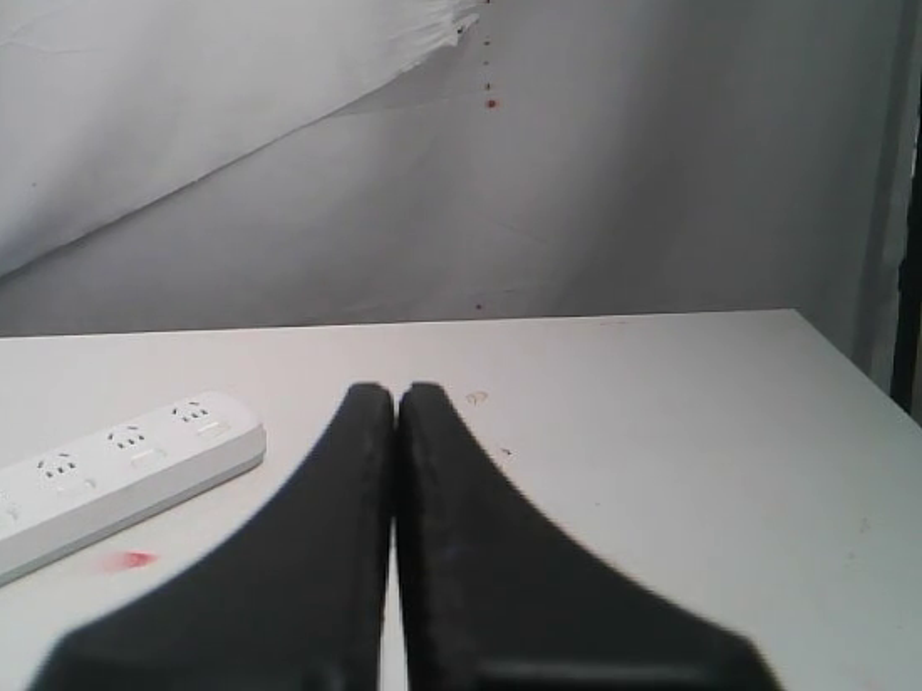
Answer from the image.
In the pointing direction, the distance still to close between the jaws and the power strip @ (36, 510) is 27.1 cm.
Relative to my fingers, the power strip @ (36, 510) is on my left.
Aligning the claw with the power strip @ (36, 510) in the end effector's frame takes 18.5 cm to the left and 21.0 cm down.
